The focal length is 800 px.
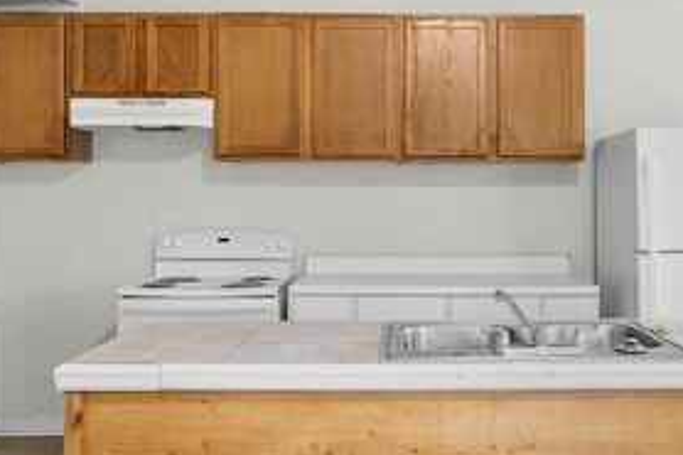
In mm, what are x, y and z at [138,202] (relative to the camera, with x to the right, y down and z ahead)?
(-1065, -136, 4396)

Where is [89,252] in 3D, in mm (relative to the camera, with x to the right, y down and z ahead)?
(-1323, 125, 4422)

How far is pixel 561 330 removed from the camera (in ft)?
7.72

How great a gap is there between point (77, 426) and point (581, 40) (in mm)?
2943

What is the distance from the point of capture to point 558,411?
187cm

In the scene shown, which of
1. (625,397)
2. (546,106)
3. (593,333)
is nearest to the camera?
(625,397)

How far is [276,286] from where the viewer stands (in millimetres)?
3935

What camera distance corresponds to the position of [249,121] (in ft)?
13.1

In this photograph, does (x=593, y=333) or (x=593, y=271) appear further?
(x=593, y=271)

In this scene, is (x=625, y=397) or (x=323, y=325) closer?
(x=625, y=397)

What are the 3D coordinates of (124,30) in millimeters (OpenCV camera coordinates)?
(-1050, -966, 4010)

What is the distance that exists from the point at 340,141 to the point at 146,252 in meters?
1.25

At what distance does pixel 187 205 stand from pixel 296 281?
725mm

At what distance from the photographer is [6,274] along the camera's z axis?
175 inches

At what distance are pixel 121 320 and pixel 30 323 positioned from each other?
0.83m

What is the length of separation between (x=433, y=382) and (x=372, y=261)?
242 centimetres

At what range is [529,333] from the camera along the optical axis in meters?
2.24

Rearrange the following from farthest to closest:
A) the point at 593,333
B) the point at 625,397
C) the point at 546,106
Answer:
the point at 546,106
the point at 593,333
the point at 625,397

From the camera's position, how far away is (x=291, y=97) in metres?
3.96

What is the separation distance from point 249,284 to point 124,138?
3.49 ft

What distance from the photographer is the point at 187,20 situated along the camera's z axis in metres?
3.98

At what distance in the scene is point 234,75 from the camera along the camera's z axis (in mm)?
3973

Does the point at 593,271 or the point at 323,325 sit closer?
the point at 323,325
